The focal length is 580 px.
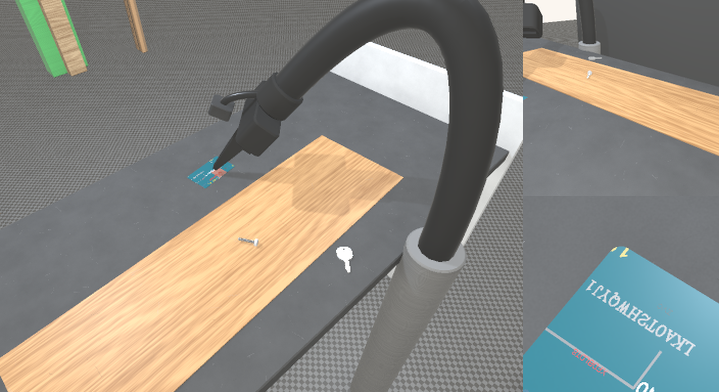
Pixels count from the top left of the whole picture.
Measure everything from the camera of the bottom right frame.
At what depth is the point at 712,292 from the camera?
0.14 metres

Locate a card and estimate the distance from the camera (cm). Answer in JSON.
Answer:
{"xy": [710, 380], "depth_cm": 13.4}

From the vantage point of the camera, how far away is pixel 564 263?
154mm

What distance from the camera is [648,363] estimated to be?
0.453ft

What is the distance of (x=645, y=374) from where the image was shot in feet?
0.45

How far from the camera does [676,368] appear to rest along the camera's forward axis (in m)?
0.14
